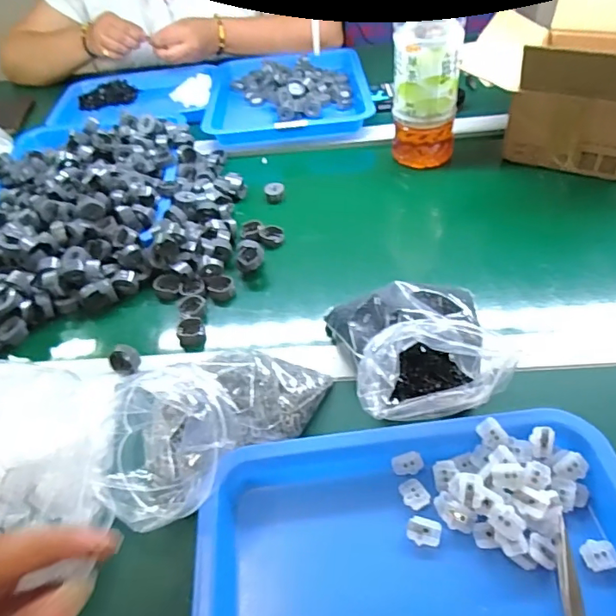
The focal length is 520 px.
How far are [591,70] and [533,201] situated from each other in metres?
0.194

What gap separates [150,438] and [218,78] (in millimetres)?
747

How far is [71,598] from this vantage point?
0.212 m

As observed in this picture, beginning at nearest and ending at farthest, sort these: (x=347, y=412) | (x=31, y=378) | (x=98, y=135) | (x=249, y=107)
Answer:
(x=31, y=378) < (x=347, y=412) < (x=98, y=135) < (x=249, y=107)

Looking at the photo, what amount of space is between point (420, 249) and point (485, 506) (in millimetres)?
530

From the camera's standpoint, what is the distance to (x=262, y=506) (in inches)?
14.50

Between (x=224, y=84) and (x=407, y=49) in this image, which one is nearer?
(x=407, y=49)

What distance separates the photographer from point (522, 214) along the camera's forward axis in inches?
29.14

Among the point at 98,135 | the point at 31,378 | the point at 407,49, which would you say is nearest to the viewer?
the point at 31,378

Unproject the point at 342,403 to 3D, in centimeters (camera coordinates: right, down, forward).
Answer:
(3.0, 8.2, 44.3)

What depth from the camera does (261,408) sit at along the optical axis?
402 mm

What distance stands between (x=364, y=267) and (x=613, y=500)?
1.812 feet

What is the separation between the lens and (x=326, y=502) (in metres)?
0.374

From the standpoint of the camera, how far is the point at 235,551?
0.342 metres

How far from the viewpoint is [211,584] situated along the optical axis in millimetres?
319

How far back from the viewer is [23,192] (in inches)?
26.51

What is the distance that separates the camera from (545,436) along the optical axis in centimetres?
36.4

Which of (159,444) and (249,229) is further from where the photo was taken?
(249,229)

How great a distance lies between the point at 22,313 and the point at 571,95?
0.659 meters

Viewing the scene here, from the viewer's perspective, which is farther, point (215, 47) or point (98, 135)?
point (215, 47)

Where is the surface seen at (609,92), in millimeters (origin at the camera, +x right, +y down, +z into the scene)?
(336, -240, 575)

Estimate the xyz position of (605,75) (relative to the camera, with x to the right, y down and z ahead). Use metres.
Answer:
(0.324, -0.254, 0.563)

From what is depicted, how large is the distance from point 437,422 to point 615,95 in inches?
17.54
